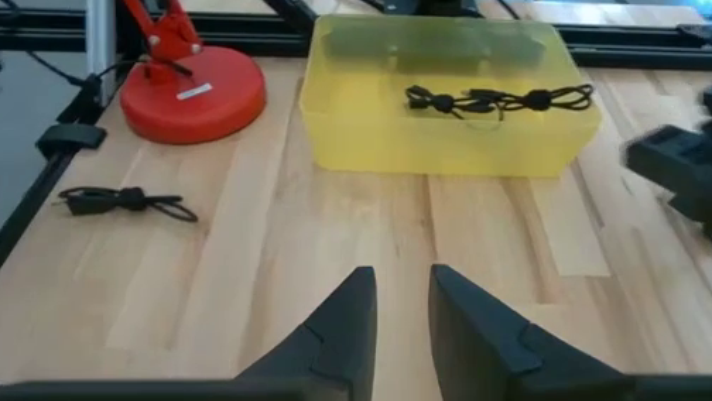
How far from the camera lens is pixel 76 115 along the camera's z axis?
18.42 inches

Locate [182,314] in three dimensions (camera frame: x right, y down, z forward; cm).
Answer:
(-12.2, 8.0, 32.3)

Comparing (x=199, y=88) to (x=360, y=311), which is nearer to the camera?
(x=360, y=311)

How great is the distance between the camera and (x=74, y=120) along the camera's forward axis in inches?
18.41

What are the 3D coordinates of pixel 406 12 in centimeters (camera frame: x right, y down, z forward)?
(6.5, -24.3, 59.3)

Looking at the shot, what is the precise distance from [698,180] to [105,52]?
1.751 feet

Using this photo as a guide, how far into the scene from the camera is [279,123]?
47.2 centimetres

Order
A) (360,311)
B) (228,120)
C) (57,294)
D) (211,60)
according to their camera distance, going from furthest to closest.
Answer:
(211,60), (228,120), (57,294), (360,311)

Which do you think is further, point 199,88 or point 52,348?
point 199,88

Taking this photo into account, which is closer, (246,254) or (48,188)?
(246,254)

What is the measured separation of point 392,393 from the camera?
0.29 m

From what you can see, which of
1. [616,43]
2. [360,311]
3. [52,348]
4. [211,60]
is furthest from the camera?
[616,43]

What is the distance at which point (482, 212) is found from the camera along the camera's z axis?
15.49 inches

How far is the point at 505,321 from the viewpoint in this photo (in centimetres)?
7.6

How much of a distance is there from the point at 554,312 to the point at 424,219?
122 mm

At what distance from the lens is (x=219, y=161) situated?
17.00 inches

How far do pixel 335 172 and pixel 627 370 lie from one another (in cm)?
27.3

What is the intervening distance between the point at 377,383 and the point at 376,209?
0.15m

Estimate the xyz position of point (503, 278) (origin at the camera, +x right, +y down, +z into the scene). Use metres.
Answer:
(0.112, 0.060, 0.347)

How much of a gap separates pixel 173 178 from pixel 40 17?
35.2 centimetres

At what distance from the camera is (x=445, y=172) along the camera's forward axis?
0.42 meters

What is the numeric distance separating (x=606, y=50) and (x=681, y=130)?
1.007ft

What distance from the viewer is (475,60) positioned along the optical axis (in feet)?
1.74
